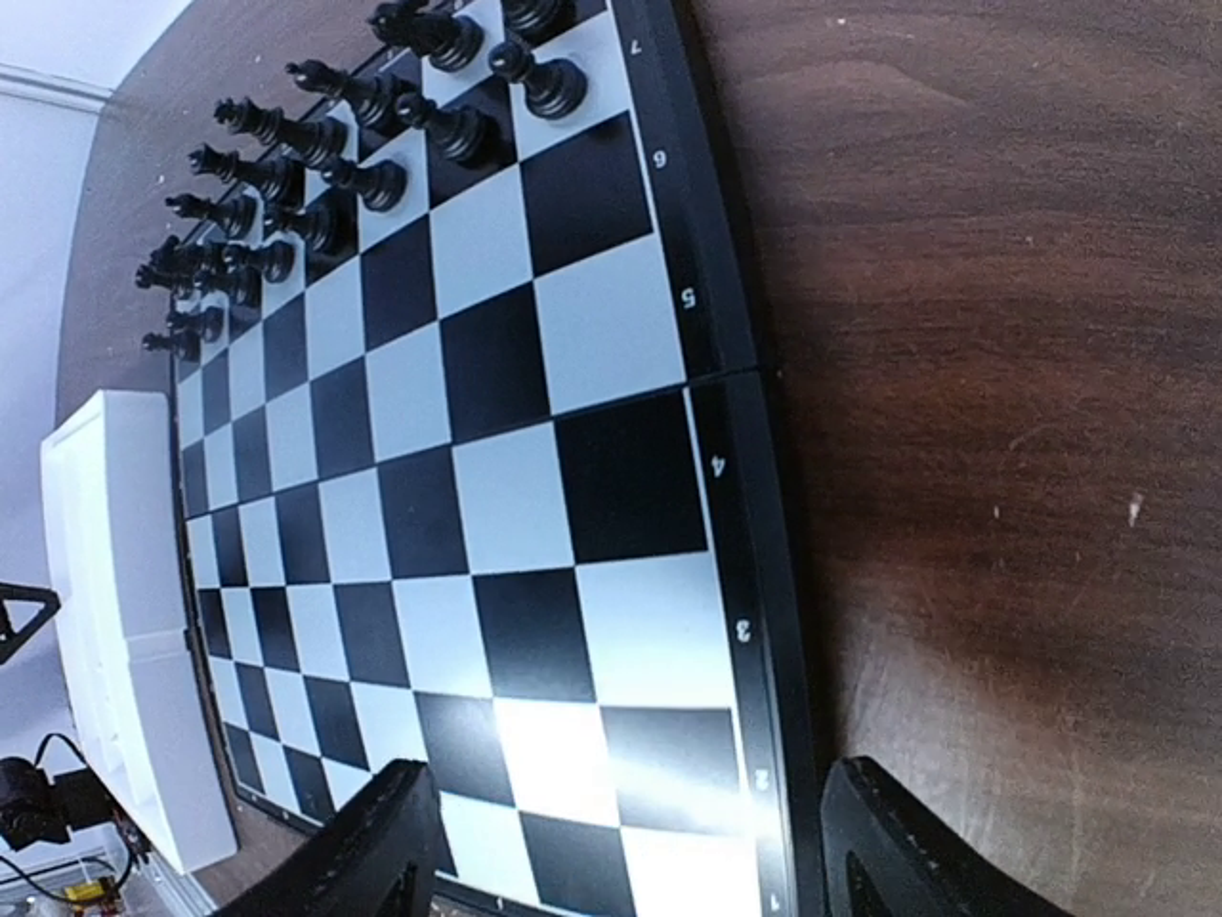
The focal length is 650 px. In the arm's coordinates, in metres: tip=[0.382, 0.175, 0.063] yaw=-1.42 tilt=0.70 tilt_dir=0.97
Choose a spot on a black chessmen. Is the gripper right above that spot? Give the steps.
Black chessmen: at (554, 85)
Going straight down, the gripper lands at: (728, 725)
Offset right in the image ≈ -0.032 m
Offset up in the image ≈ 0.142 m
Image right, in the arm's axes = (cos(yaw), sin(yaw)) = (cos(-1.42), sin(-1.42)) = (0.150, -0.989)
Image up, in the arm's axes = (-sin(yaw), cos(yaw)) = (0.989, 0.150)
Move = offset right · image right + offset up · image up = -0.032 · (0.150, -0.989) + 0.142 · (0.989, 0.150) = (0.136, 0.053) m
New position = tip + move = (0.382, 0.175) + (0.136, 0.053) = (0.518, 0.228) m
Distance to move = √(0.136² + 0.053²) = 0.146 m
Lined up (within 0.02 m)? 0.146 ≥ 0.02, so no
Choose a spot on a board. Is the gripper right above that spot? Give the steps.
Board: at (489, 549)
Going straight down, the gripper lands at: (728, 725)
Offset right in the image ≈ -0.061 m
Offset up in the image ≈ 0.035 m
Image right, in the arm's axes = (cos(yaw), sin(yaw)) = (cos(-1.42), sin(-1.42)) = (0.150, -0.989)
Image up, in the arm's axes = (-sin(yaw), cos(yaw)) = (0.989, 0.150)
Move = offset right · image right + offset up · image up = -0.061 · (0.150, -0.989) + 0.035 · (0.989, 0.150) = (0.025, 0.066) m
New position = tip + move = (0.382, 0.175) + (0.025, 0.066) = (0.407, 0.241) m
Distance to move = √(0.025² + 0.066²) = 0.071 m
Lined up (within 0.02 m)? 0.071 ≥ 0.02, so no
